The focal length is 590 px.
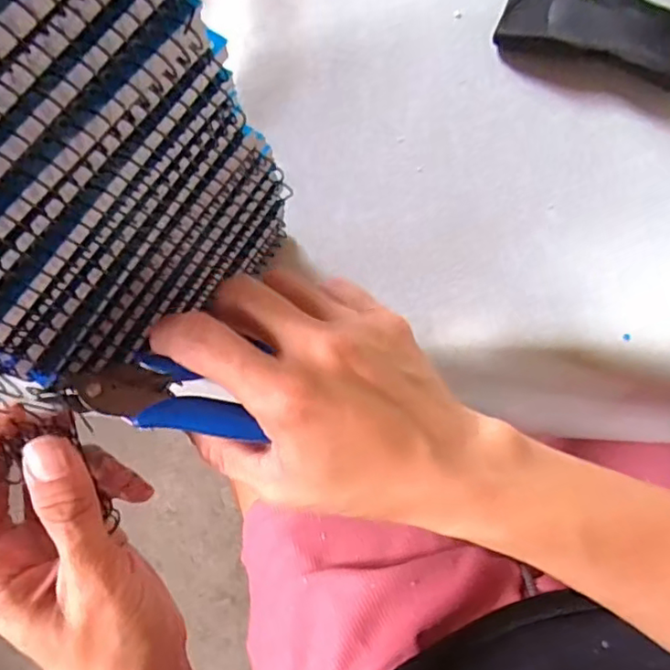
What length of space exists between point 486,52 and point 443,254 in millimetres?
128

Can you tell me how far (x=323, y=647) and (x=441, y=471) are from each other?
0.241 metres

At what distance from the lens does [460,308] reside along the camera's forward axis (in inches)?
12.33

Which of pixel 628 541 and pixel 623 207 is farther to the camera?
pixel 623 207

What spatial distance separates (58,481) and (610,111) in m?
0.340

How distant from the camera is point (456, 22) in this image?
1.213 ft

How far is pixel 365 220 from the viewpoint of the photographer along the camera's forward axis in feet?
1.087

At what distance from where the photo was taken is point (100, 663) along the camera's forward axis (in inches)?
8.03

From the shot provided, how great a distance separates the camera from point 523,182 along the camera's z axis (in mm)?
337

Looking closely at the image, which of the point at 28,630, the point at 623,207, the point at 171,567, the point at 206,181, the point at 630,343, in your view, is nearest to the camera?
the point at 28,630

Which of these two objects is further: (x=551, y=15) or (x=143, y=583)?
(x=551, y=15)

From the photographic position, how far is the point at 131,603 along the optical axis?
0.207m

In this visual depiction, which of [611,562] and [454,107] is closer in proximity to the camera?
[611,562]

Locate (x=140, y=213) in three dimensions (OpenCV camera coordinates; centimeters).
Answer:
(-6.9, -4.2, 21.8)

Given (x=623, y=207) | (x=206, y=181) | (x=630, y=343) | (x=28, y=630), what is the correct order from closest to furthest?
(x=28, y=630) < (x=206, y=181) < (x=630, y=343) < (x=623, y=207)

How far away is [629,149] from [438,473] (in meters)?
0.238

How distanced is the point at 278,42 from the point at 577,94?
0.575 feet

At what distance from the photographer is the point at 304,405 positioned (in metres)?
0.196

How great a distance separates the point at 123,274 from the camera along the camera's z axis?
0.737 feet

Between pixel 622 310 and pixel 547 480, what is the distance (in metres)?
0.135

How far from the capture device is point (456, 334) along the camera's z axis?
0.308m

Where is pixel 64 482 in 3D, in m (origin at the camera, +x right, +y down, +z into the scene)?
(-0.094, 0.051, 0.203)

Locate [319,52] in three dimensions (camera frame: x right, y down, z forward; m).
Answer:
(-0.009, -0.163, 0.365)
